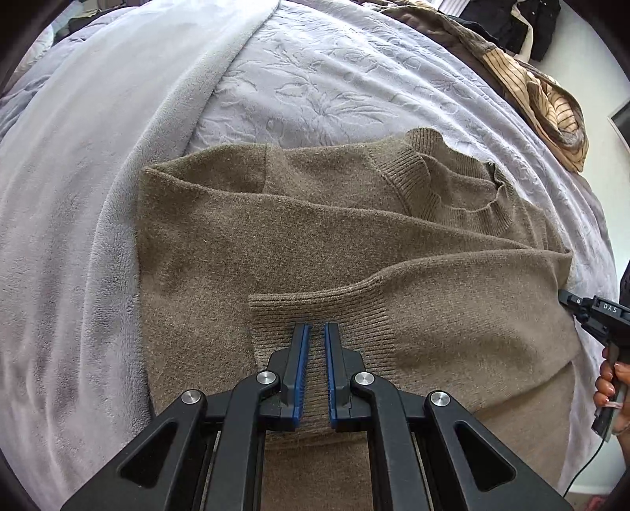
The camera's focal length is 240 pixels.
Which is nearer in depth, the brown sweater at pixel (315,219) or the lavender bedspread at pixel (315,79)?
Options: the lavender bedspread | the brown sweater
the brown sweater
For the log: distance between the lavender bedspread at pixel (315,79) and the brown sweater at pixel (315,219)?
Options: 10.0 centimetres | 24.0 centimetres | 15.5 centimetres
15.5 centimetres
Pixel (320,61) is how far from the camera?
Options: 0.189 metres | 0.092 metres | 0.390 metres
0.189 metres
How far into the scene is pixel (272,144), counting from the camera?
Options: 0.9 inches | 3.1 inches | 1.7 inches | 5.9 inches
5.9 inches
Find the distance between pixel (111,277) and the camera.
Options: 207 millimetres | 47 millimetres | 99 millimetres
99 millimetres
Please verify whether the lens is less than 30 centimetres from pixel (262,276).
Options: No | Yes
Yes
